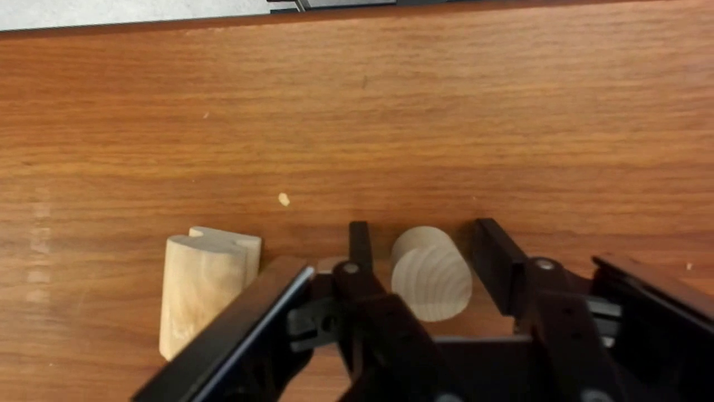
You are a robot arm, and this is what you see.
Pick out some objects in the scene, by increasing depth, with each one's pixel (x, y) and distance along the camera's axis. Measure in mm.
wooden cylinder: [431, 275]; 146 mm
wooden cylinder: [206, 269]; 147 mm

